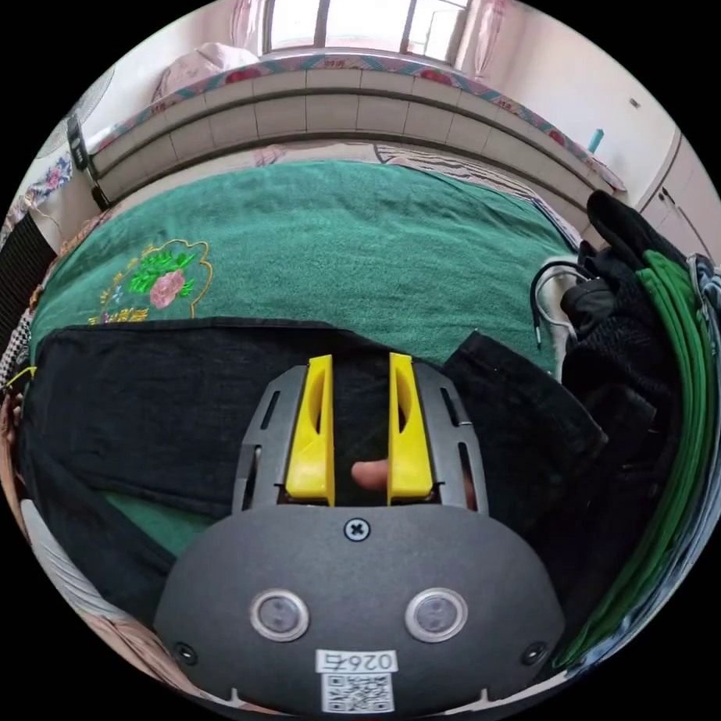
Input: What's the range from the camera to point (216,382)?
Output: About 16.3 centimetres
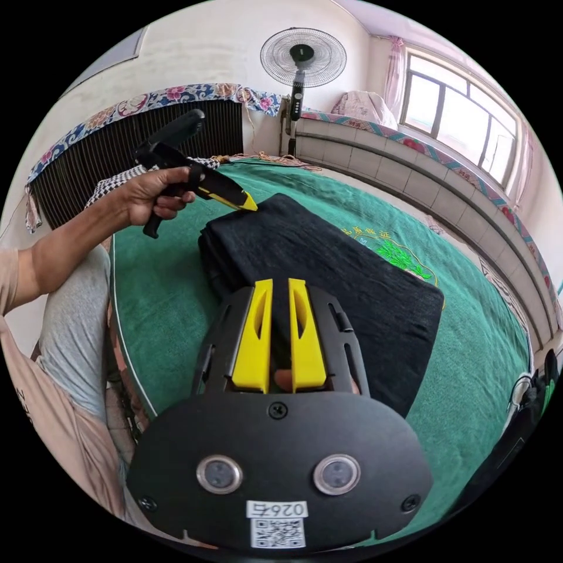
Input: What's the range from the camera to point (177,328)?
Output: About 17.2 centimetres
